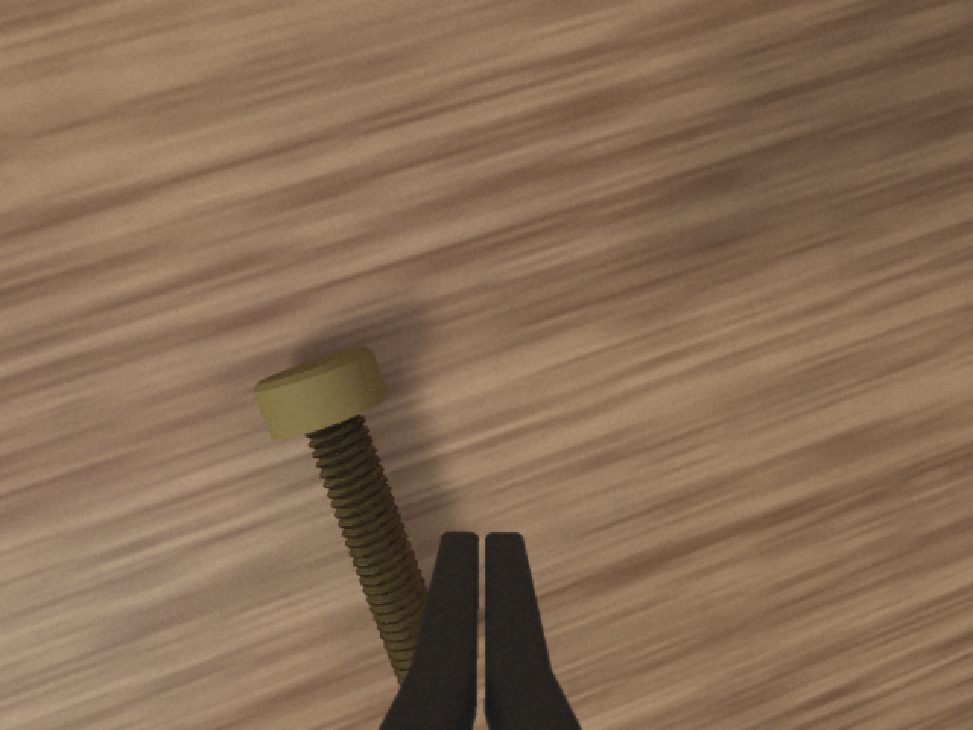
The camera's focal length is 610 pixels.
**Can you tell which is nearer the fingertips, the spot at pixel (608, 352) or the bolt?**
The bolt

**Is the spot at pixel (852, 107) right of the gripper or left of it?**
Right

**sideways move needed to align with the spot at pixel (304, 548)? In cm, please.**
Left 5.1 cm

